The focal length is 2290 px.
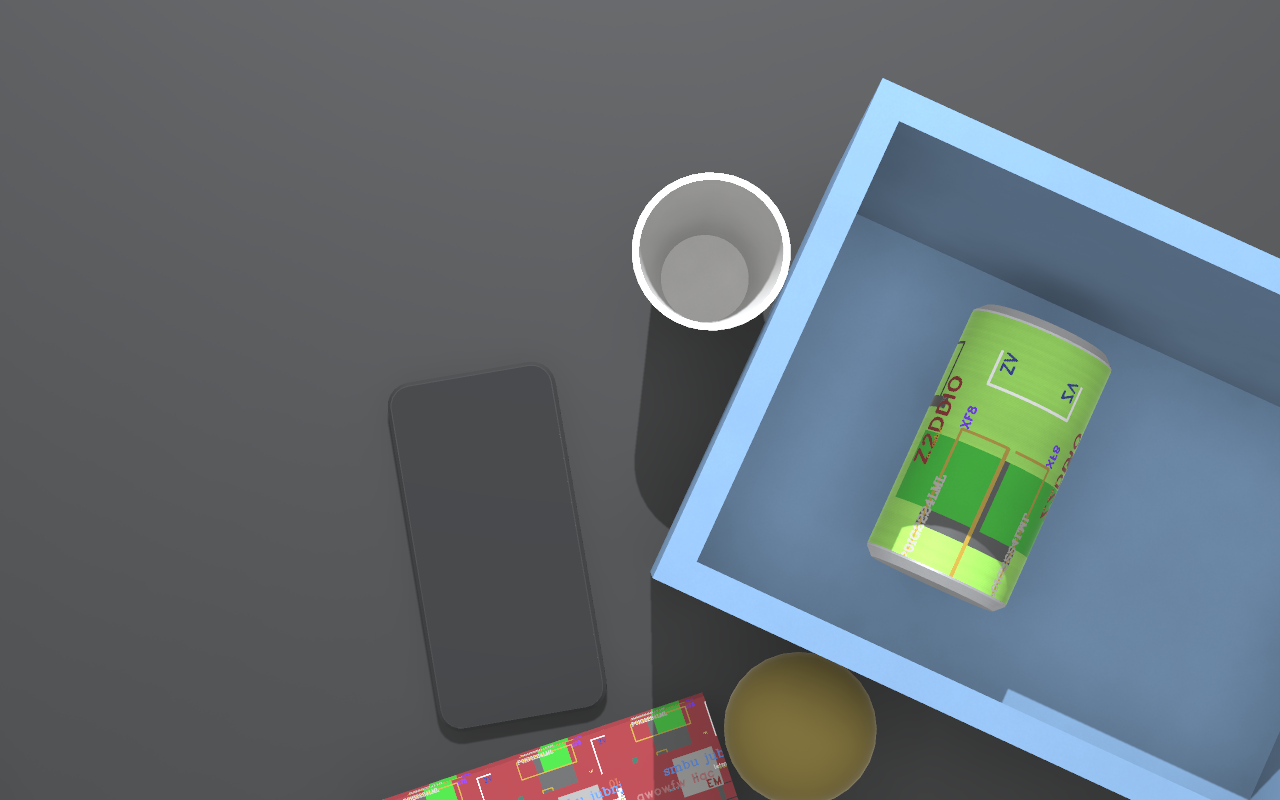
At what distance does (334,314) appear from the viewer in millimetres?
1051

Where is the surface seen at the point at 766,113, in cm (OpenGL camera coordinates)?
(5.8, 13.2, -105.7)

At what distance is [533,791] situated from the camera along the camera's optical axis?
101.1cm

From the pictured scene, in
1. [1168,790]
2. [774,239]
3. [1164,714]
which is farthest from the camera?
[1164,714]

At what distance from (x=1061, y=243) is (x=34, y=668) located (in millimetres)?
496

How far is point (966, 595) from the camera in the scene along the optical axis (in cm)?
98.0

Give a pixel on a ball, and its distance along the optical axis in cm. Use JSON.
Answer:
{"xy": [800, 728], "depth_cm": 97.3}

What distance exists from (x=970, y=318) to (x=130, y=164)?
389 mm

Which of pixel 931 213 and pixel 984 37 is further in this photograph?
pixel 984 37

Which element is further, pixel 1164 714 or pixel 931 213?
pixel 1164 714

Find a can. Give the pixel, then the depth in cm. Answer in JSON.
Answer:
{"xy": [990, 455], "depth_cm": 97.8}

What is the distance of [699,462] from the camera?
3.434ft

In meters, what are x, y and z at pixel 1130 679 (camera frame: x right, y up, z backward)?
(0.222, -0.126, -1.037)

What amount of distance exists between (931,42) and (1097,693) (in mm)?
307

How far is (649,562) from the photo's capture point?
1044 millimetres

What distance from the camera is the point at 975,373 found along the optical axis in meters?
0.99

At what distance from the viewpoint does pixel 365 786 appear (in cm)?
103.7

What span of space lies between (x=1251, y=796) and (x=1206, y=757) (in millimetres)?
26

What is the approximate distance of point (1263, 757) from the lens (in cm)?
103.5
